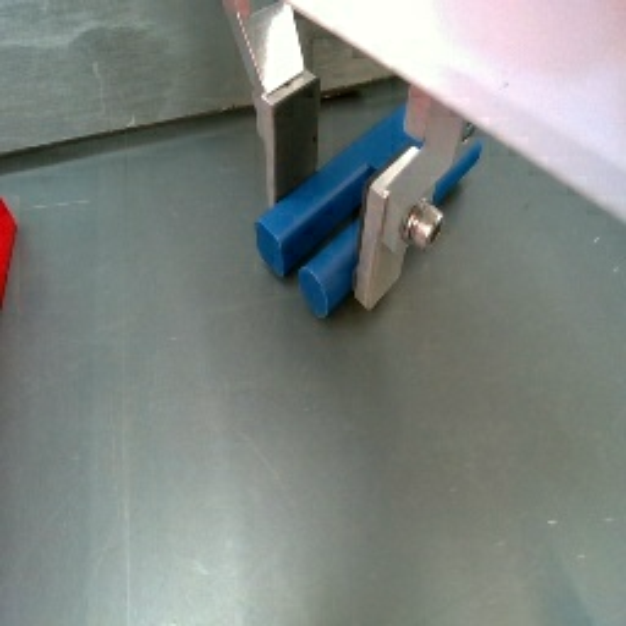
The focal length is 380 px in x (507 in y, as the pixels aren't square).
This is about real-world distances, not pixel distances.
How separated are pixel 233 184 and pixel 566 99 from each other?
0.146 m

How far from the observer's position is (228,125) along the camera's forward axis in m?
0.206

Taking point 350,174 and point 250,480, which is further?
point 350,174

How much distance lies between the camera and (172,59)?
19.2 cm

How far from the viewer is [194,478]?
0.375 ft

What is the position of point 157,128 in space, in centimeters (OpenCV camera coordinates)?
(-7.7, -7.3, 19.8)

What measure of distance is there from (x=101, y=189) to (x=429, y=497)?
0.568 ft

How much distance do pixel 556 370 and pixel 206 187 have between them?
15.5cm

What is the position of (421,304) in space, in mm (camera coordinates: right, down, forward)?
(44, -3, 146)

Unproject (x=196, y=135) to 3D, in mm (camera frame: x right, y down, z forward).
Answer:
(-58, -72, 203)

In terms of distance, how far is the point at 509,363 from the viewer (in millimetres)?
133

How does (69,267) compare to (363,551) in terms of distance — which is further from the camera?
(69,267)

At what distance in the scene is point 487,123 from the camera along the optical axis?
6.9 centimetres

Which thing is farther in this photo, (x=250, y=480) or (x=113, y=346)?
(x=113, y=346)

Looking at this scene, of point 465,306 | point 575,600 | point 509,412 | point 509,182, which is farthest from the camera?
point 509,182

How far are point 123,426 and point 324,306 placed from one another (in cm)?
7.3

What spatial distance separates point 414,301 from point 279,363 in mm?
55

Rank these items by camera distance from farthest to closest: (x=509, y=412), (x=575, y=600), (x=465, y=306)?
(x=465, y=306) → (x=509, y=412) → (x=575, y=600)

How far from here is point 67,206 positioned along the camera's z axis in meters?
0.175

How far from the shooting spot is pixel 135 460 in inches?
4.60

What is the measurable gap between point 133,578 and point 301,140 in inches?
4.79

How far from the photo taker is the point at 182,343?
0.138 m

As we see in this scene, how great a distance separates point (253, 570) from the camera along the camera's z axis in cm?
10.2
